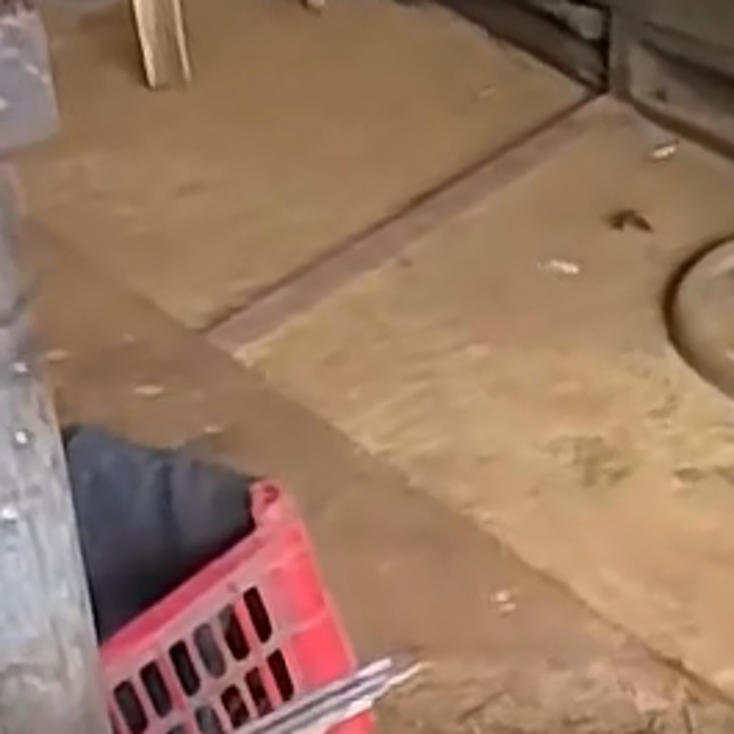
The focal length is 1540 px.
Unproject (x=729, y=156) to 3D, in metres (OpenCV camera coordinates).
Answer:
(0.472, -0.273, 2.021)

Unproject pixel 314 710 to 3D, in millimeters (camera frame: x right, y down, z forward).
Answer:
(-20, 129, 572)

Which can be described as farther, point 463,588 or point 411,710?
point 463,588

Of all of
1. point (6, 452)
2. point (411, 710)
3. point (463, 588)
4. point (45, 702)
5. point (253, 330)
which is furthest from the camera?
point (253, 330)

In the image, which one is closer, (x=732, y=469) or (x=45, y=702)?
(x=45, y=702)

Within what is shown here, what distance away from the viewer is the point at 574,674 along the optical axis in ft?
4.07

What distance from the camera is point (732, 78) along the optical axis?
2034 millimetres

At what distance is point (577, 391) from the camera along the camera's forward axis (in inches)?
64.42

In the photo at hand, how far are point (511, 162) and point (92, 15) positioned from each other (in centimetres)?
86.9

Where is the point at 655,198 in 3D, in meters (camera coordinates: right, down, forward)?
(0.367, -0.214, 1.976)

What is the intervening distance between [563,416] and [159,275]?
1.943ft

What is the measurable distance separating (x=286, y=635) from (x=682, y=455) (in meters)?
0.86

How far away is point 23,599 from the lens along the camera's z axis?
1.611ft

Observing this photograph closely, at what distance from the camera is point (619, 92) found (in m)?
2.17

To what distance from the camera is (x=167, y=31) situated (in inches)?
102.91

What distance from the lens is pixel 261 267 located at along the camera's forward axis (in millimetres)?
1887

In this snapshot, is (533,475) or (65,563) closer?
(65,563)

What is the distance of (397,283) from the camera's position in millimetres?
1836

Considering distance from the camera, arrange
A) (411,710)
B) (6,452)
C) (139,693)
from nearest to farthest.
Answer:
(6,452) → (139,693) → (411,710)

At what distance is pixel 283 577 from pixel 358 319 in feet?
3.50

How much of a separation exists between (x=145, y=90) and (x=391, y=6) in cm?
47.2

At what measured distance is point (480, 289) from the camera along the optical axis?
182.1 centimetres

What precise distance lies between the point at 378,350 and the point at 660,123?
65.8 cm
